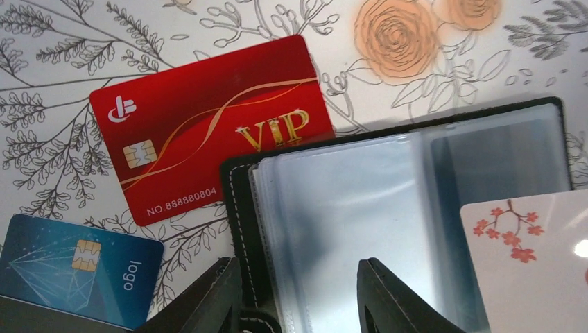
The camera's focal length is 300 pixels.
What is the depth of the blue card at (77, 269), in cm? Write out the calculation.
Physical size ≈ 3.2 cm
Edges: (67, 311), (88, 227)
Size in pixels = sqrt((88 - 67)^2 + (311 - 227)^2) = 87 px
Depth = focal length * physical size / size in pixels = 300 * 3.2 / 87 = 11.0 cm
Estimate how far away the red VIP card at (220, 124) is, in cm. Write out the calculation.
Physical size ≈ 8.5 cm
Edges: (112, 160), (320, 91)
Size in pixels = sqrt((320 - 112)^2 + (160 - 91)^2) = 219 px
Depth = focal length * physical size / size in pixels = 300 * 8.5 / 219 = 11.6 cm
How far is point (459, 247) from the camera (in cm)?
12.7
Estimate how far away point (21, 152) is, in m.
0.107
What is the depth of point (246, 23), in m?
0.119
